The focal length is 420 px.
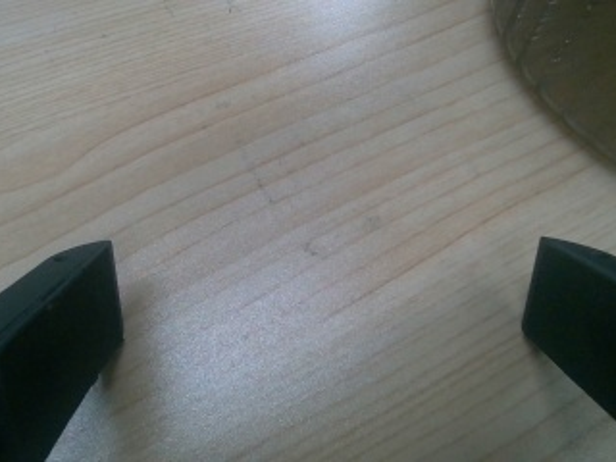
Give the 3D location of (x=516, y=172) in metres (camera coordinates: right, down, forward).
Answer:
(0.058, -0.016, 0.121)

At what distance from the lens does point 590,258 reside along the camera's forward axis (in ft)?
0.250

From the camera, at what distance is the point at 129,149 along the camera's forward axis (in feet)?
0.385

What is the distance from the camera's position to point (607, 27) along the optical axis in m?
0.108

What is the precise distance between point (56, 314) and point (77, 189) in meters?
0.058

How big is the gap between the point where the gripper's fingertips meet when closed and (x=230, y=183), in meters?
0.031

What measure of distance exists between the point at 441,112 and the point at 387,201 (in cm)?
3.7

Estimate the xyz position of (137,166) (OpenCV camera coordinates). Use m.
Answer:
(-0.048, -0.018, 0.115)

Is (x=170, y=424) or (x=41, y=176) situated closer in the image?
(x=170, y=424)

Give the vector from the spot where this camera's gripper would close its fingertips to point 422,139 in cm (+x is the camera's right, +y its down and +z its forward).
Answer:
(3.2, -3.4, 1.1)

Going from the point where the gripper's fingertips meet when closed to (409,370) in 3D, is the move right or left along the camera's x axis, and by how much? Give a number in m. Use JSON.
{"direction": "right", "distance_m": 0.021}

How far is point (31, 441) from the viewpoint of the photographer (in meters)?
0.058

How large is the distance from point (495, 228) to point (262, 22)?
0.330 ft

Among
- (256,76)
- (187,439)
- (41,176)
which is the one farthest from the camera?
(256,76)

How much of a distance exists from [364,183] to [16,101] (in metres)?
0.109

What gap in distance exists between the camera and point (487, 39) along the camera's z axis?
14.5 centimetres

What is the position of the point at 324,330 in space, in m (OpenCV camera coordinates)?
(0.004, 0.023, 0.099)

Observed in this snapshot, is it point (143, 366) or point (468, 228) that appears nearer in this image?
point (143, 366)

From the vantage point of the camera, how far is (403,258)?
0.108 meters

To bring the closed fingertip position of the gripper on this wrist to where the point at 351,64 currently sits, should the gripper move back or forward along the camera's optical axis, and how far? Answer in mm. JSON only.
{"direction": "forward", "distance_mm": 22}

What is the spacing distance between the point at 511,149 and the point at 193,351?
4.08 inches

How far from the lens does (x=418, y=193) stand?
0.116 meters

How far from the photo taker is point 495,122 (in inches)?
5.07

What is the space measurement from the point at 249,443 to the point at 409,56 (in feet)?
0.403

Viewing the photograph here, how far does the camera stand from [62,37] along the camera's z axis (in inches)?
5.30

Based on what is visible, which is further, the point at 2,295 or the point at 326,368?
the point at 326,368

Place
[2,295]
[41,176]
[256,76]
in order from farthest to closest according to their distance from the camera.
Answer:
[256,76]
[41,176]
[2,295]
